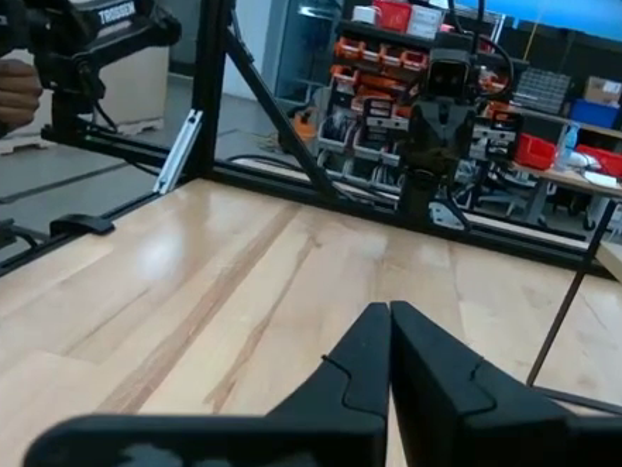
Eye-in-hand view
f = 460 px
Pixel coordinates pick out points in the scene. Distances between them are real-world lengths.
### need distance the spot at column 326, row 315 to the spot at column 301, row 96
510.0 centimetres.

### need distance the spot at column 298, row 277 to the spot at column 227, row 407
21.2 centimetres.

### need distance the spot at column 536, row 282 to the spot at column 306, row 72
494.1 centimetres.

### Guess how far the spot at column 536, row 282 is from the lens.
61.5 centimetres.

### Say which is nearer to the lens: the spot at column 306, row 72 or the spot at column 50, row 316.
The spot at column 50, row 316.

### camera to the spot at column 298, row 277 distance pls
50.9 centimetres.

